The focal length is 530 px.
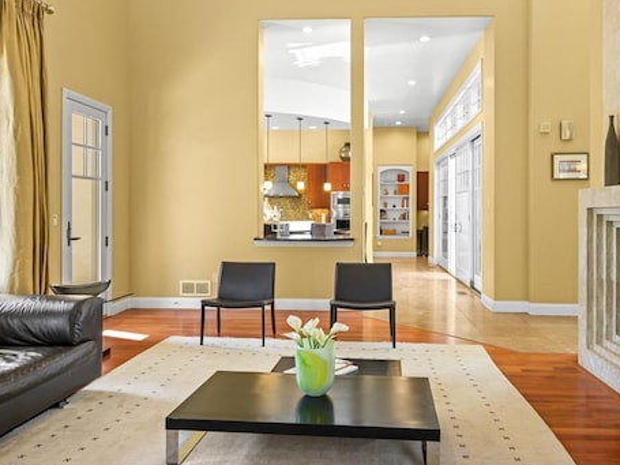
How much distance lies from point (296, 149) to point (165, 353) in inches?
371

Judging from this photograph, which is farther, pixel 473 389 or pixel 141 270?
pixel 141 270

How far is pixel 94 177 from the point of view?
6037 mm

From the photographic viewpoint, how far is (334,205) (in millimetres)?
13274

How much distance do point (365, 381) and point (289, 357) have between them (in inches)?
31.5

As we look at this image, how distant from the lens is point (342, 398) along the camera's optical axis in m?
2.59

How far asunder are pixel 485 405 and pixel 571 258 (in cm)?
349

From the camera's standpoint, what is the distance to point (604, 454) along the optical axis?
257cm

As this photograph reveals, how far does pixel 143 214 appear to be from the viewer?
6.69 metres

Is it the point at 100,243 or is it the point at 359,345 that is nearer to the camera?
the point at 359,345

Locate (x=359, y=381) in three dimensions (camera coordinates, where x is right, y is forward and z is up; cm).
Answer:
(27, 286, -80)

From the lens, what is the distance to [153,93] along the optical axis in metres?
6.65

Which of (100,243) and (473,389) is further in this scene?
(100,243)

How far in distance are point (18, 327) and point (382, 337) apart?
305 centimetres

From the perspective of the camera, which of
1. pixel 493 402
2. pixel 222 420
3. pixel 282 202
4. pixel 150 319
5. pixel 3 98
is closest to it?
pixel 222 420

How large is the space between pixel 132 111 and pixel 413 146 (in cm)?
875

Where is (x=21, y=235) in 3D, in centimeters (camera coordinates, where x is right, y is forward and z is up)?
(-230, 443, -2)

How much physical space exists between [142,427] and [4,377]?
0.73 m

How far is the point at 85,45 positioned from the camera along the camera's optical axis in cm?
573

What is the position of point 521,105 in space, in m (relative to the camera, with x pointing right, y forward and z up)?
(2.51, 6.18, 1.50)

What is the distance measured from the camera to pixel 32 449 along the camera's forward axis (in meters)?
2.74

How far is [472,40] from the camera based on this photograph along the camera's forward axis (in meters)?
7.08

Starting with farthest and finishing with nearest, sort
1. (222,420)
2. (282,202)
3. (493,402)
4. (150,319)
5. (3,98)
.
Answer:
(282,202) > (150,319) > (3,98) > (493,402) > (222,420)
